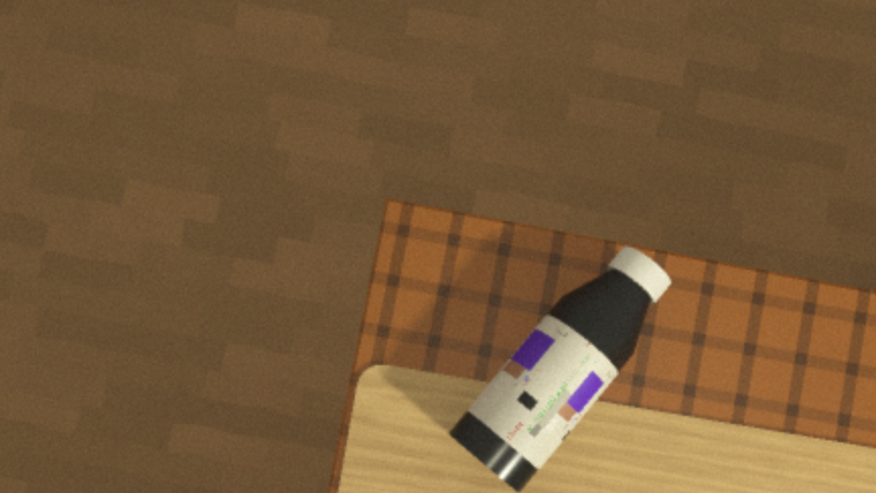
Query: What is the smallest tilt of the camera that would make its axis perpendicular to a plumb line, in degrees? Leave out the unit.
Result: 80
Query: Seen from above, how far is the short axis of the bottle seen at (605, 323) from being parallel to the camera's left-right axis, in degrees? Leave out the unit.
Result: 41
